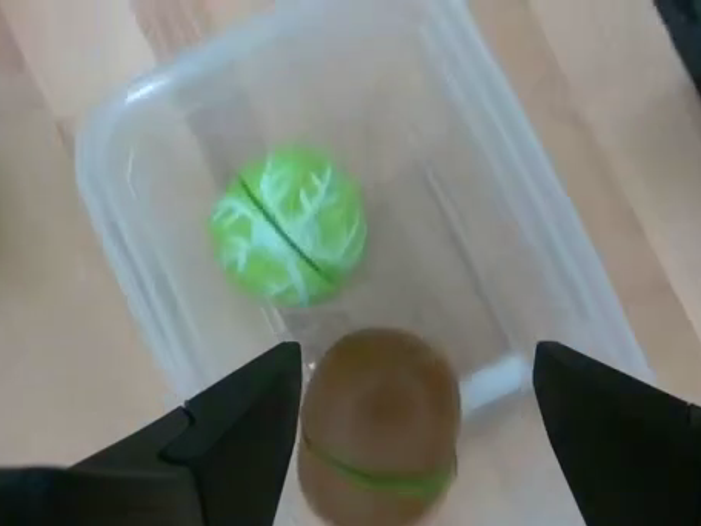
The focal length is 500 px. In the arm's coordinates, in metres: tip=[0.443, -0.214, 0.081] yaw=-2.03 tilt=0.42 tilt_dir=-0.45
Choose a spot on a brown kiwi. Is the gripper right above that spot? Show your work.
Brown kiwi: at (377, 428)
Where the gripper would land: (405, 347)
Gap right in the picture ≈ -0.010 m
Gap up in the picture ≈ -0.021 m
Picture right, in the arm's axes = (cos(yaw), sin(yaw)) = (cos(-2.03), sin(-2.03)) = (-0.443, -0.896)
Picture up, in the arm's axes = (-sin(yaw), cos(yaw)) = (0.896, -0.443)
Move = gap right × picture right + gap up × picture up = -0.010 × (-0.443, -0.896) + (-0.021) × (0.896, -0.443) = (-0.014, 0.018) m
New position = tip + move = (0.443, -0.214) + (-0.014, 0.018) = (0.429, -0.196) m
Length of the move = √((-0.014)² + 0.018²) = 0.023 m
Lined up (within 0.02 m)? 0.023 ≥ 0.02, so no
